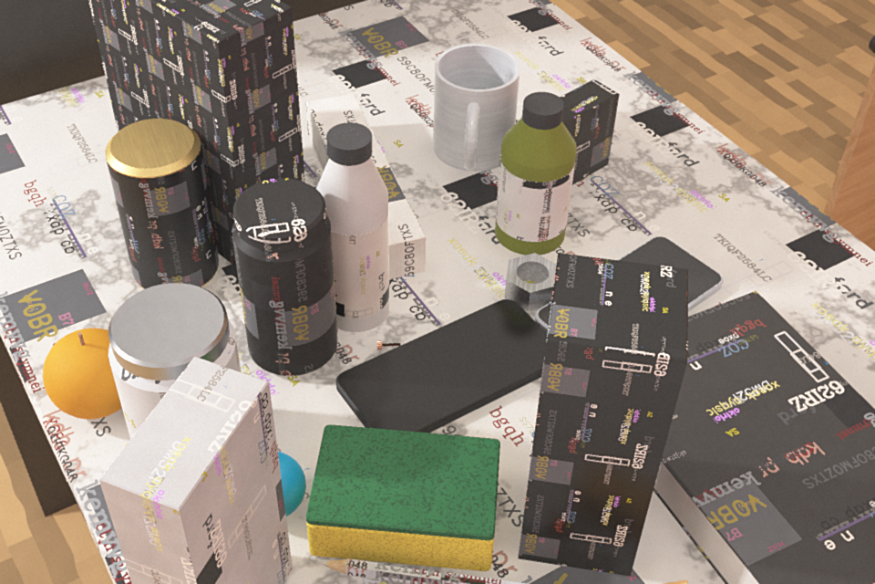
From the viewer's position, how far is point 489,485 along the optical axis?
0.682m

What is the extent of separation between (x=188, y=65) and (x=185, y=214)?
0.106 m

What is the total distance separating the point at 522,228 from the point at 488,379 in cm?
14.4

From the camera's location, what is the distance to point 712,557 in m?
0.691

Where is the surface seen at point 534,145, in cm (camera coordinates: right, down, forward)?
(7.2, -10.8, 82.7)

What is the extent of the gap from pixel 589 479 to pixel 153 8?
42.6 cm

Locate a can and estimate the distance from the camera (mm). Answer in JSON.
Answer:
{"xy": [163, 203], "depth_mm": 783}

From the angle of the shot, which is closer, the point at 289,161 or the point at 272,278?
the point at 272,278

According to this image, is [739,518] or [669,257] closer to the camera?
[739,518]

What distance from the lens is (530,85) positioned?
1.062m

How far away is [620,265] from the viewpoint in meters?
0.594

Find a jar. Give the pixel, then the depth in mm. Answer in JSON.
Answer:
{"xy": [285, 276], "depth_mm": 720}

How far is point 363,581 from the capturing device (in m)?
0.679

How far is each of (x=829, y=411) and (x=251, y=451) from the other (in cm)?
39.4

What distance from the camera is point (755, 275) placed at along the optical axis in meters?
0.881

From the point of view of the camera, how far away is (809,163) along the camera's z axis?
6.663ft

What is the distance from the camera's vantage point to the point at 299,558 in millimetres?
689

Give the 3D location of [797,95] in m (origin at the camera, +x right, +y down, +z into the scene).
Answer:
(0.704, -0.384, 2.186)

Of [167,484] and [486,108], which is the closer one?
[167,484]
